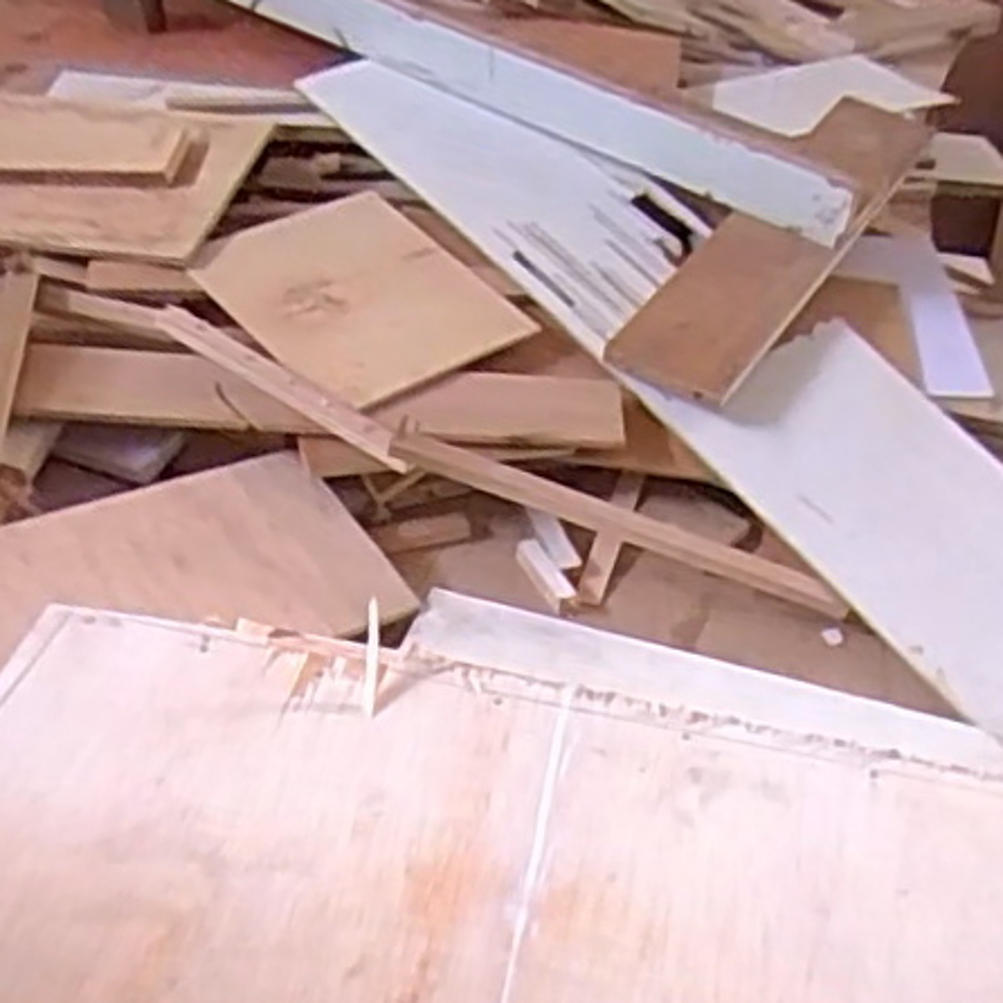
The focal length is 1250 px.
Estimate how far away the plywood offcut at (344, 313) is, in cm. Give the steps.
Opposite edges: (192, 271), (535, 330)
Actual span ≈ 32.3 cm
Apparent span = √((535 - 192)² + (330 - 271)²) = 348 px
Distance = focal length × actual span / apparent span = 1250 × 32.3 / 348 = 116.0 cm
